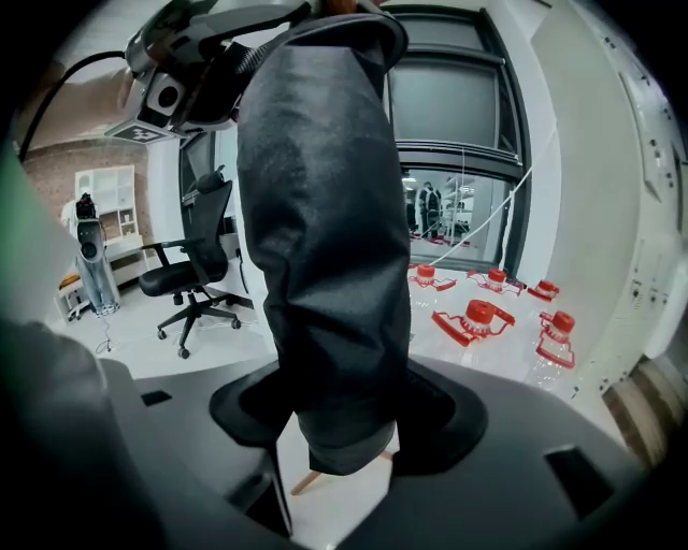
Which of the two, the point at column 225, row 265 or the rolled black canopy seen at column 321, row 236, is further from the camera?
Looks like the point at column 225, row 265.
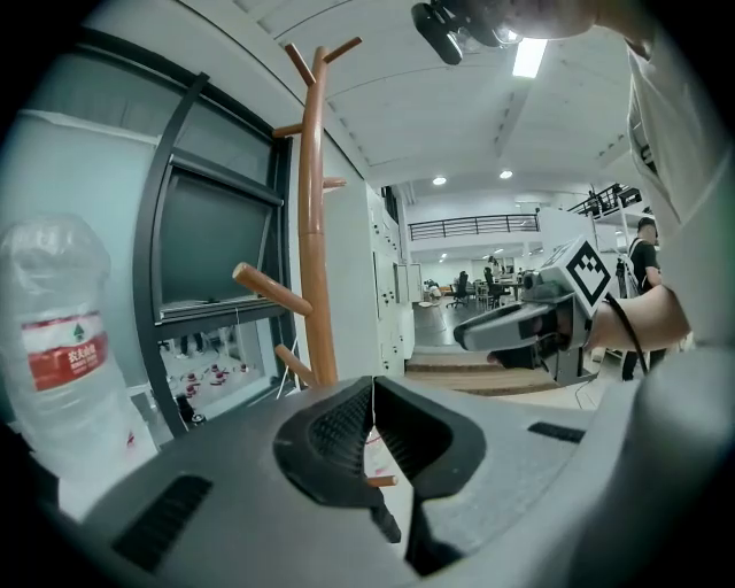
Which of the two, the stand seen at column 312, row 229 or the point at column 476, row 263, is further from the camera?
Looks like the point at column 476, row 263.
